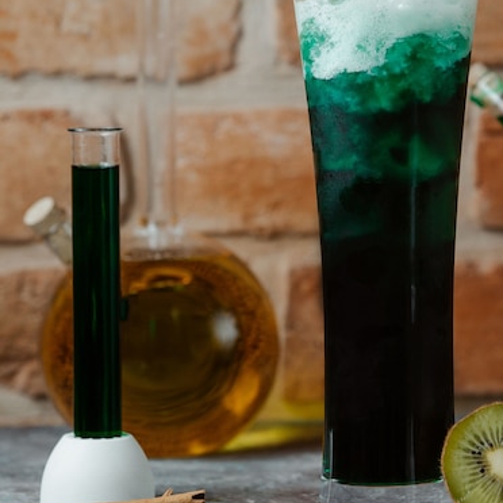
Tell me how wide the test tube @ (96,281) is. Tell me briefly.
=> Around 1.7 centimetres, I'd say.
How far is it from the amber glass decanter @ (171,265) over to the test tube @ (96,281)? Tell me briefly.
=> Somewhere around 10.1 centimetres.
